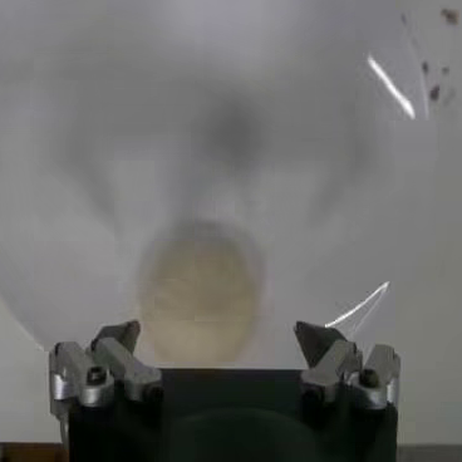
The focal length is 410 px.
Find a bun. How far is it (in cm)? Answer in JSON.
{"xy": [197, 289], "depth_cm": 29.7}
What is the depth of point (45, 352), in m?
0.286
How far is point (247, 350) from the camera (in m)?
0.311
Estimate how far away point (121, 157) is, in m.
0.276
